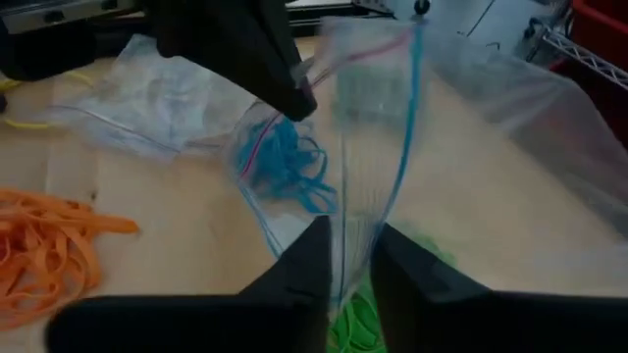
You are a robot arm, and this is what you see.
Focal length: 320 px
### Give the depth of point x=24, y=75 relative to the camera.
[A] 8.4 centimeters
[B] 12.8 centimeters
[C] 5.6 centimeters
B

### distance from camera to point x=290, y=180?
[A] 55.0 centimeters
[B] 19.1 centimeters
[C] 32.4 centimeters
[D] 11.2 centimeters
C

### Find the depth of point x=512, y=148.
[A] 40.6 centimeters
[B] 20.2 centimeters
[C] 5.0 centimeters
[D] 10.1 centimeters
A

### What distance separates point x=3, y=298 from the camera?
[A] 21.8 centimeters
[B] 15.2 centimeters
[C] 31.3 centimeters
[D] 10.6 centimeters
A

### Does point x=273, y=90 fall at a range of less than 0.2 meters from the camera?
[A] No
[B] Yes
B

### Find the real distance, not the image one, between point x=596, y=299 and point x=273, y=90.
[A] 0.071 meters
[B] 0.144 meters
B

